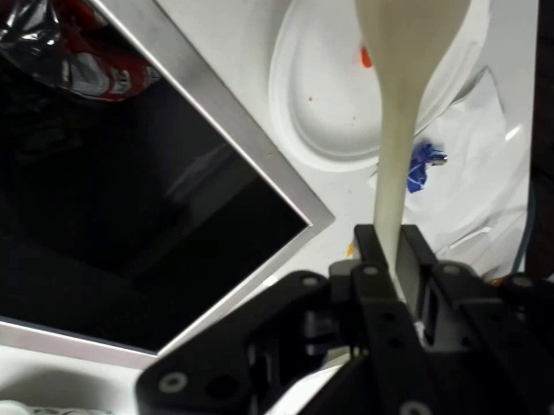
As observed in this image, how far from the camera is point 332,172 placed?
26.6cm

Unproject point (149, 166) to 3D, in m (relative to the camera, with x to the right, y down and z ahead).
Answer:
(-0.144, -0.047, 0.492)

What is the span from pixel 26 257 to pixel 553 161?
138.7 centimetres

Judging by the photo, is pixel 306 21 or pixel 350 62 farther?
pixel 350 62

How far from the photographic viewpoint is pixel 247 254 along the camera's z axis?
1.075ft

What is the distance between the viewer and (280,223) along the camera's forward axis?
1.065ft

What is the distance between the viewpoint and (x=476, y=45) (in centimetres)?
25.4

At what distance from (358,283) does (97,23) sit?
46.4 centimetres

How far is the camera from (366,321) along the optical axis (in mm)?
94

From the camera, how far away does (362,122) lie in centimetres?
26.6

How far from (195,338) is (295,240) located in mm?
223

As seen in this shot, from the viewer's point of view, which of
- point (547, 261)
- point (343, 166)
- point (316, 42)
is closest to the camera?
point (316, 42)

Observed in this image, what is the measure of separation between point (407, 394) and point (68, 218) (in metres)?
0.516

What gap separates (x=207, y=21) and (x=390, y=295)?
0.458 ft

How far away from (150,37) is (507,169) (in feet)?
1.240

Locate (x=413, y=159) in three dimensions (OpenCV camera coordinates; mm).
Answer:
(102, -36, 309)

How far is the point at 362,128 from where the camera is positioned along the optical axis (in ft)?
0.883

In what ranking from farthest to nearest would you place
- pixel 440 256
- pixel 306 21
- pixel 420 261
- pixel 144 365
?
pixel 440 256 > pixel 144 365 > pixel 306 21 > pixel 420 261

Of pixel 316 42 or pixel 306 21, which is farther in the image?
pixel 316 42

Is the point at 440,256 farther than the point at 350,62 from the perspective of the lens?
Yes

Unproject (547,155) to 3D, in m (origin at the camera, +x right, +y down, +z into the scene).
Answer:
(0.832, -0.161, 1.248)

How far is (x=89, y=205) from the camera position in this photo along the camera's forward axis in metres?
0.510

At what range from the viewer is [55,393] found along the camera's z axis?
29.7cm
